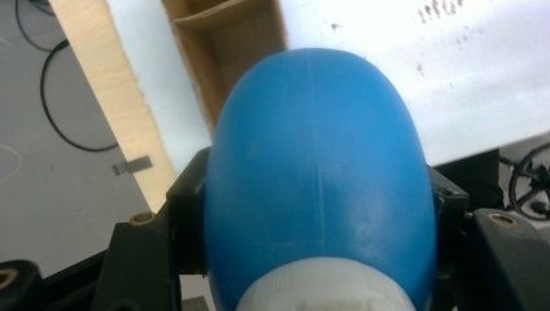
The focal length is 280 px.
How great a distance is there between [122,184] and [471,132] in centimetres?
125.4

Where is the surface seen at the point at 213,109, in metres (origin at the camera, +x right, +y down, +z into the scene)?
(-0.064, -0.048, 0.298)

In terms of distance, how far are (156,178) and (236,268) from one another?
1.494 feet

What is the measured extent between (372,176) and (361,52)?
0.40m

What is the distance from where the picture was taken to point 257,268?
6.2 centimetres

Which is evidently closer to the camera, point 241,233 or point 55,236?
point 241,233

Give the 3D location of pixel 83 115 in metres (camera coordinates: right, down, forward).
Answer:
(-0.775, -0.159, 1.136)

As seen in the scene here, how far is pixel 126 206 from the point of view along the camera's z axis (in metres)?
1.25

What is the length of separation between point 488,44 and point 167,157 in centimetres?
52.2

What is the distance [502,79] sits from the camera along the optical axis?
425mm

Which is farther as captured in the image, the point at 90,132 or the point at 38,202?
the point at 38,202

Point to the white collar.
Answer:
(324,294)

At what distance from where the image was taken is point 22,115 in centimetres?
113.3

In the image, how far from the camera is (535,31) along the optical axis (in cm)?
40.6

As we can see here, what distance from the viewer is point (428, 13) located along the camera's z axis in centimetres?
39.8

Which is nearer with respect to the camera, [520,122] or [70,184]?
[520,122]

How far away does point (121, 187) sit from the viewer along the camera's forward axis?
4.001 ft

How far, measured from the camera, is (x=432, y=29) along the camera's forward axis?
40.4cm
